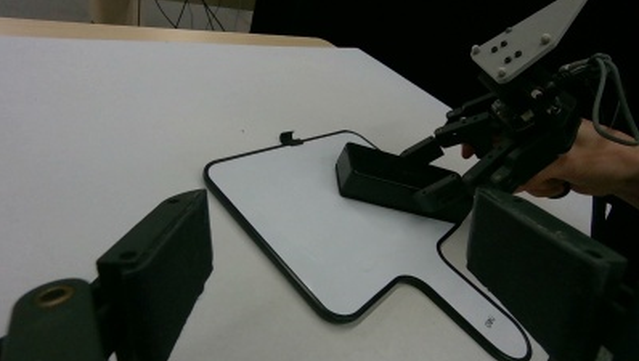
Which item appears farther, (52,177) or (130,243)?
(52,177)

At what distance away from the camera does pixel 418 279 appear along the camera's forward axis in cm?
25.2

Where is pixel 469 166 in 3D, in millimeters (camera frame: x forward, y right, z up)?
(456, 195, 19)

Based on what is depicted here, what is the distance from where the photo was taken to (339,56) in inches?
25.83

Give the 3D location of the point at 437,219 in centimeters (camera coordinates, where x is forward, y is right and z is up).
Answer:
(32.2, 10.8, -3.6)

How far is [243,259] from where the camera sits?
0.219 m

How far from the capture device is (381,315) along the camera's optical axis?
22.2 centimetres

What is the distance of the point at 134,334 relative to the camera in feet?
0.218

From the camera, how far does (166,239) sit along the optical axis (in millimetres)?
74

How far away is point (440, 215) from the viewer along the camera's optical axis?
12.58 inches

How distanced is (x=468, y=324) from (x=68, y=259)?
246mm

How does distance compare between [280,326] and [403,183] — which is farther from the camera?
[403,183]

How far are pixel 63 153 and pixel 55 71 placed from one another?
0.415 ft

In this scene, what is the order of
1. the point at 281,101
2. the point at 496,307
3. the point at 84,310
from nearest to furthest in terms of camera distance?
the point at 84,310, the point at 496,307, the point at 281,101

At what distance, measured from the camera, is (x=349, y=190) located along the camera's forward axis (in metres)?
0.295

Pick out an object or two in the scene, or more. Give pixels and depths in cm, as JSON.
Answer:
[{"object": "eraser", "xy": [381, 178], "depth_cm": 29.2}]

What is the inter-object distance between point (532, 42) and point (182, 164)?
10.53 inches

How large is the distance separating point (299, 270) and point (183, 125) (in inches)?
6.96
